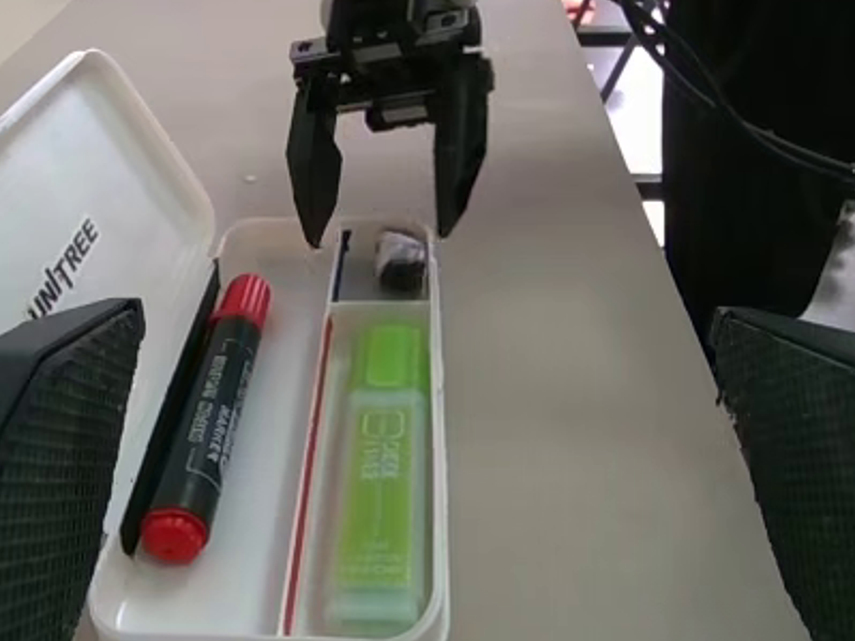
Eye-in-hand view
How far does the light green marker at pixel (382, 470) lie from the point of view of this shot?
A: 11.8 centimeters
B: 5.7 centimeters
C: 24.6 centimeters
C
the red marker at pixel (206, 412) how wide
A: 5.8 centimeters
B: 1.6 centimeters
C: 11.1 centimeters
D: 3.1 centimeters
B
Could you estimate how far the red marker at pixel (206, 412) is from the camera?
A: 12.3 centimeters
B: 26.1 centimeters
B
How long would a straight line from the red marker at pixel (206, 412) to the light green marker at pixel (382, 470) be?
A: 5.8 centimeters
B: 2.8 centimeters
A
